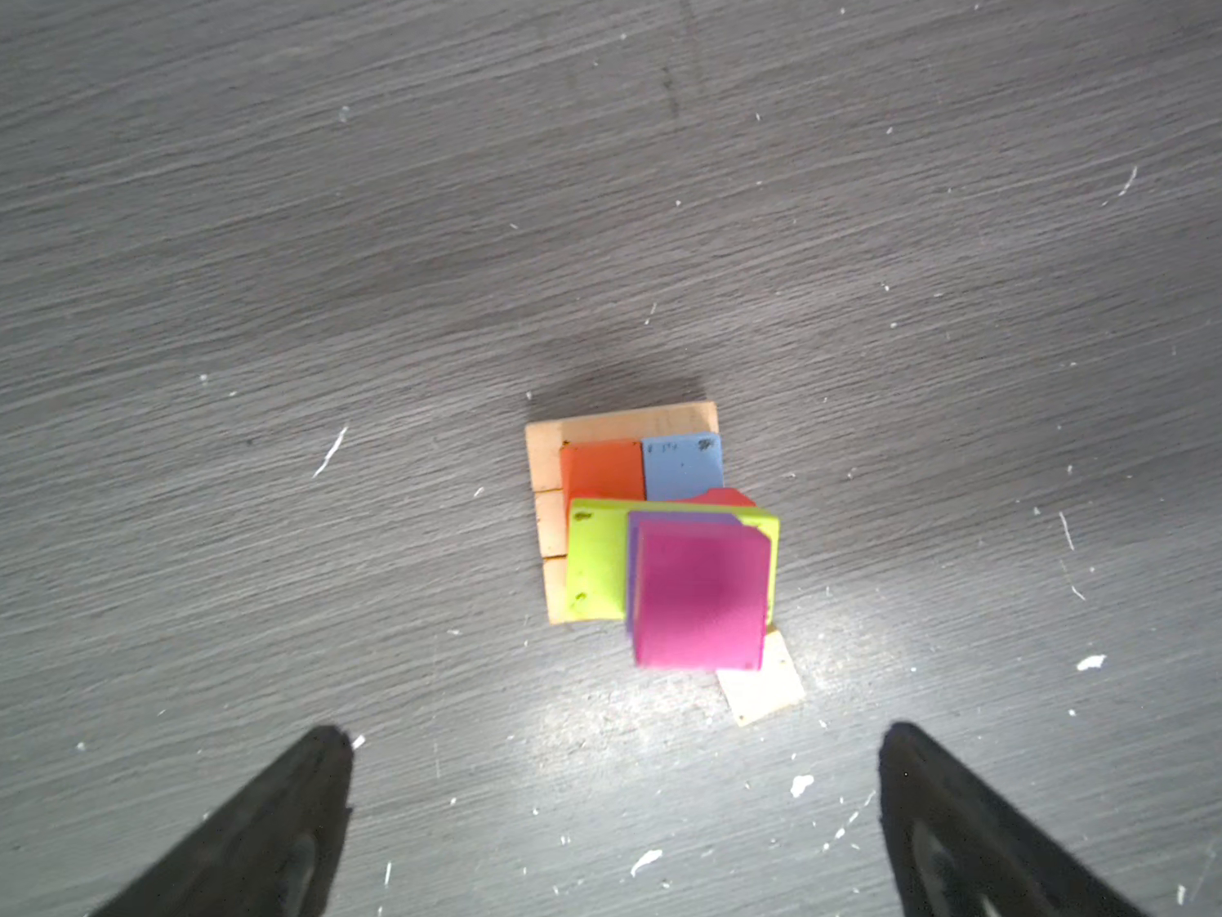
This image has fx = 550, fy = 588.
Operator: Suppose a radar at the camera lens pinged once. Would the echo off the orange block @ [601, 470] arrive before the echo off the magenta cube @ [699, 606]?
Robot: No
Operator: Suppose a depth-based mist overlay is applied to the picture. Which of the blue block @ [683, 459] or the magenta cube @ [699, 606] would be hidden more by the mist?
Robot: The blue block
